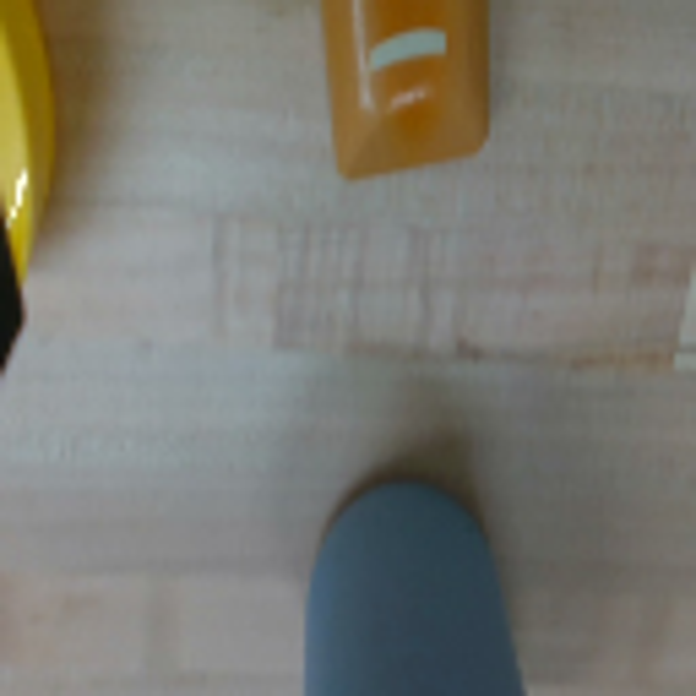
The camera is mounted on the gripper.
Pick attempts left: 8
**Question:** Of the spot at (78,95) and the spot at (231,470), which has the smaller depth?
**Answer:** The spot at (78,95)

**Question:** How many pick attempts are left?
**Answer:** 8 pick attempts

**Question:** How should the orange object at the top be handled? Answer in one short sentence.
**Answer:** Grip it gently by its sides, as it looks smooth and may be slippery.

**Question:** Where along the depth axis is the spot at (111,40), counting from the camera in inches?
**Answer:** 7.6in

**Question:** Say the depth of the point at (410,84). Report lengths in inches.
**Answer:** 6.9in

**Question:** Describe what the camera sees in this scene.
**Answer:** The view looks down on a pale wooden surface with visible grain. A translucent orange object with a light mark on it comes in from the top, and a glossy yellow object with a dark part beside it is at the left edge. A rounded blue-grey shape, probably a gripper finger, reaches in from the bottom, and a small pale item is just visible at the right edge.

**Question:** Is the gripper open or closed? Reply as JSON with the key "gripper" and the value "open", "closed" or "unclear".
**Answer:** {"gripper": "unclear"}

